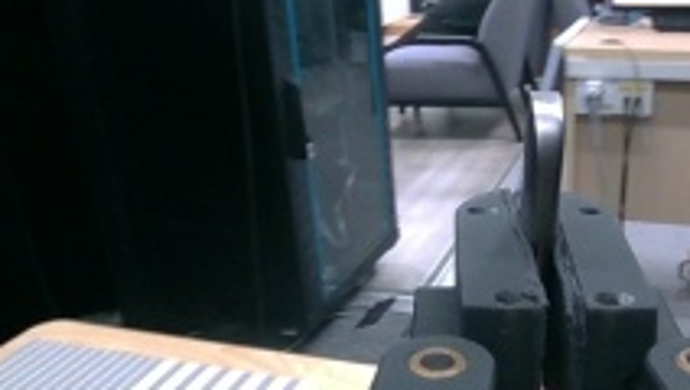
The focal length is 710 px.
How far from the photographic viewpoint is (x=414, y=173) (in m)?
3.104

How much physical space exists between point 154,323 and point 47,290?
25.5cm

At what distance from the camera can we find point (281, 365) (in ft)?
2.067

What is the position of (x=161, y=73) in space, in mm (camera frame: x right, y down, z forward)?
(-368, -251, 1547)

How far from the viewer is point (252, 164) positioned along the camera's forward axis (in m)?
1.586

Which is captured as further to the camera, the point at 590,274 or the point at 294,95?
the point at 294,95

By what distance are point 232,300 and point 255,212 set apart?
0.227 meters

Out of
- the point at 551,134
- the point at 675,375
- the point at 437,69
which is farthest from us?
the point at 437,69

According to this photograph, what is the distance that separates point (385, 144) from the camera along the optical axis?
85.35 inches

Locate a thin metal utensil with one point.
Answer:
[538,167]

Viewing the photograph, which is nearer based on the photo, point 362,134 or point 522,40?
point 362,134

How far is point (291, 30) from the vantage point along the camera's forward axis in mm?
1615

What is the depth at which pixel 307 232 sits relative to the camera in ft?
5.680

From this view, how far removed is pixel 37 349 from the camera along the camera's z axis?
71.2 centimetres

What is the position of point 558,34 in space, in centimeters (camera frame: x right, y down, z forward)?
(115.8, -87.8, 372.2)

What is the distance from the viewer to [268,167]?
162.5cm

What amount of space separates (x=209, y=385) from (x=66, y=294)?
117.3cm

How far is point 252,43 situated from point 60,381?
98.1 centimetres
